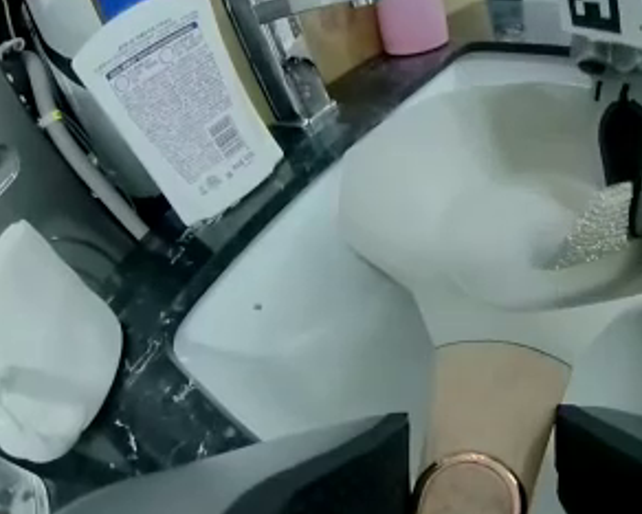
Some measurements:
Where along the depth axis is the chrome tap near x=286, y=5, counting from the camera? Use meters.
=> about 0.216 meters
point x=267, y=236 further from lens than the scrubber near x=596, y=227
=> yes
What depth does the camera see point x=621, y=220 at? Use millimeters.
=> about 151 millimeters
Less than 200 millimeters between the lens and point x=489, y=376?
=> yes
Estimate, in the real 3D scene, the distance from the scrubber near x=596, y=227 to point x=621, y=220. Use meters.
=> about 0.018 meters
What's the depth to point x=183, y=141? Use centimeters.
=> about 22.7 centimeters
